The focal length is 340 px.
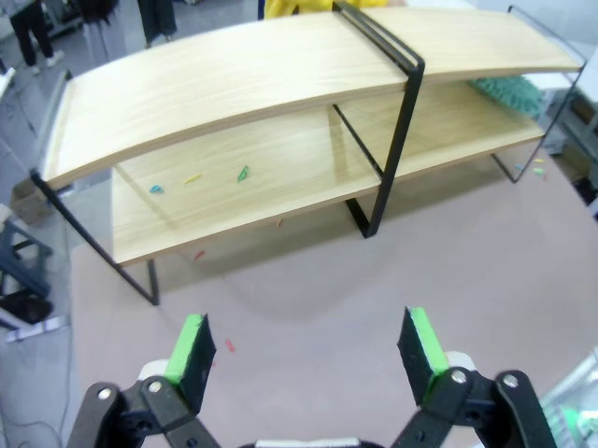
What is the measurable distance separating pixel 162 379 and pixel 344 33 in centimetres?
43.1

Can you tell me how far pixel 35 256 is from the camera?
56.66 inches

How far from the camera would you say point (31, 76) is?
2714mm

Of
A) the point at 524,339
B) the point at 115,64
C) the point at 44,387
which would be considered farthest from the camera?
the point at 44,387

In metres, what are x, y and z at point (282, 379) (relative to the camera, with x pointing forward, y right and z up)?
(0.495, -0.025, -0.235)

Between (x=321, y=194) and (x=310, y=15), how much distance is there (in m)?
0.263

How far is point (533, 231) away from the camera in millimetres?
621

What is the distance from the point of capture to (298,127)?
21.89 inches

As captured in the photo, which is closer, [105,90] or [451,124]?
[105,90]

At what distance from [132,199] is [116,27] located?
2.539 m

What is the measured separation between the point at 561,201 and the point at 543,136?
0.216 meters

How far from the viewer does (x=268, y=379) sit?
0.495 meters

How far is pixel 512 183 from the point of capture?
68.6cm

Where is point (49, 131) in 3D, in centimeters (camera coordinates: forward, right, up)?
(30.0, -28.2, 11.1)

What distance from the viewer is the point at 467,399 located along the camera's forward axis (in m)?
0.081

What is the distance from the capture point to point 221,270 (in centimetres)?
59.2

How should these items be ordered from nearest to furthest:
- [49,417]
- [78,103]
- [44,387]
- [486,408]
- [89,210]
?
[486,408]
[78,103]
[49,417]
[44,387]
[89,210]

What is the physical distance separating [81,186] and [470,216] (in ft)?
6.613

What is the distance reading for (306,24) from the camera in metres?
0.397

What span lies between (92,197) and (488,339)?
1.966 metres

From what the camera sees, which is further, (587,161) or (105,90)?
(587,161)

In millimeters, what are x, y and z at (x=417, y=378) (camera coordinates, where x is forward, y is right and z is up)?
(107, 42, -53)
